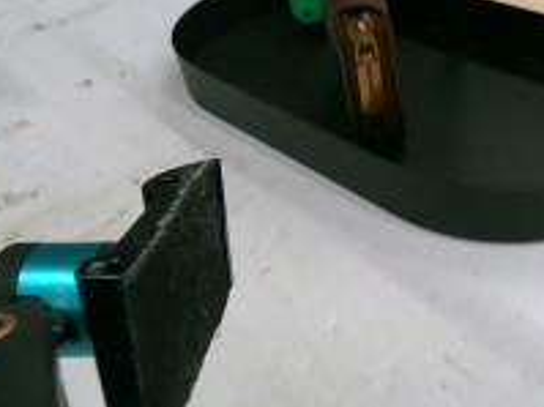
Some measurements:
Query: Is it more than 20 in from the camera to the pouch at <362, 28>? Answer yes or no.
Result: no
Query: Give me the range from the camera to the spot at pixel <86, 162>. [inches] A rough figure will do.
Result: 13 in
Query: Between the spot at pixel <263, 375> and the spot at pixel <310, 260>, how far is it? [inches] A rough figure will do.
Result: 2 in
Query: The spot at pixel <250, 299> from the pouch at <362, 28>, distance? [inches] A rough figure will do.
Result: 5 in
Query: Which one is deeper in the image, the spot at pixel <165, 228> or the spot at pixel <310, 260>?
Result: the spot at pixel <310, 260>
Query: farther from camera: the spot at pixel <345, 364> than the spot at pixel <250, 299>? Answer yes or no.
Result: no
